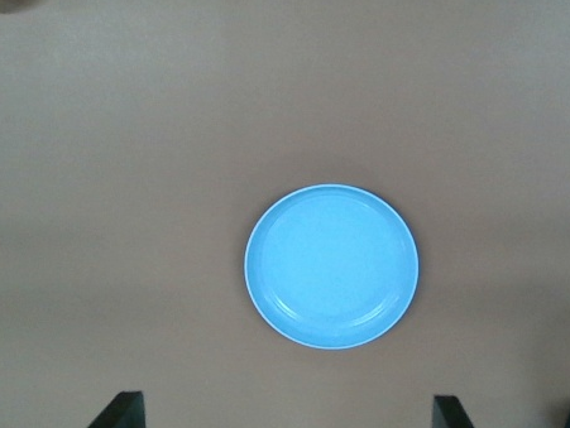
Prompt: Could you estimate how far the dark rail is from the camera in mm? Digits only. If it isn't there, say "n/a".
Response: n/a

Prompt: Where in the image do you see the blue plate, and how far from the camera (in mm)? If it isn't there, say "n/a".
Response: <331, 267>, 578 millimetres

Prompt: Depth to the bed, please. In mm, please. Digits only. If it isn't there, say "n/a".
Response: n/a

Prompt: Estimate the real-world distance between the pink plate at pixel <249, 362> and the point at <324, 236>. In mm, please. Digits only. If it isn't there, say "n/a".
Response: n/a

